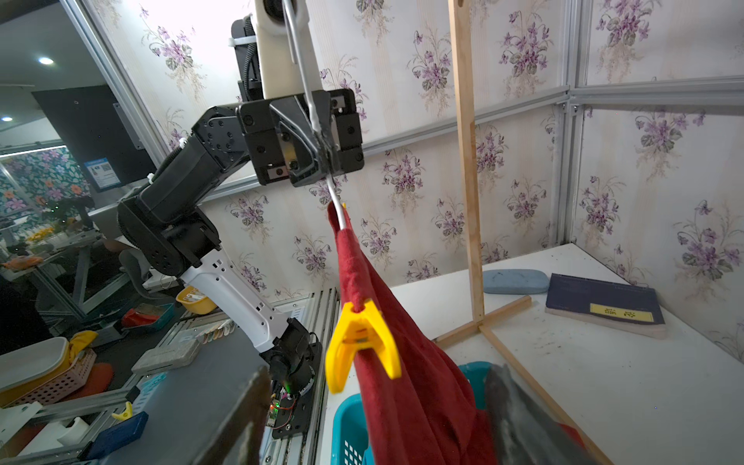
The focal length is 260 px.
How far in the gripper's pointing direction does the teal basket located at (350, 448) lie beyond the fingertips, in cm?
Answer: 14 centimeters
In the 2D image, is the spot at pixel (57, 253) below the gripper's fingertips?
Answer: no
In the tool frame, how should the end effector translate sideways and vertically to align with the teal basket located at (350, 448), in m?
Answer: left 0.04 meters, down 0.34 meters
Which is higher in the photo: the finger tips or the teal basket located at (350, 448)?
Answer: the finger tips
